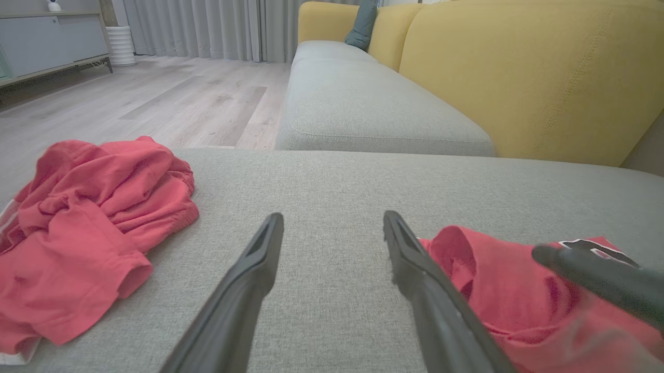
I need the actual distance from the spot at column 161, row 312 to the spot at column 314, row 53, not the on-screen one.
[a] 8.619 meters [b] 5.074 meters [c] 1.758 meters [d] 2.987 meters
[c] 1.758 meters

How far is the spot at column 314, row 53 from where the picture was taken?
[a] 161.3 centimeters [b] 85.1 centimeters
[a] 161.3 centimeters

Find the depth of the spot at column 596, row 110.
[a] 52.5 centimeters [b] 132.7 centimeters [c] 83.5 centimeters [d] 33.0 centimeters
[a] 52.5 centimeters

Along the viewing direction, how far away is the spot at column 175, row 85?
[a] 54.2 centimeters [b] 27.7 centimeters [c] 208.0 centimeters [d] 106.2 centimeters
[c] 208.0 centimeters

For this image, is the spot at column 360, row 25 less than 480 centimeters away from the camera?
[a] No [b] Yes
[b] Yes

